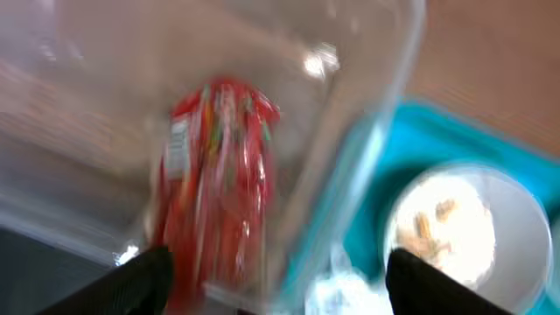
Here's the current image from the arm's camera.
[request] How far are the gripper fingertips from the small white bowl at [512, 285]? Tell me briefly.
[reply] It measures 221 mm.
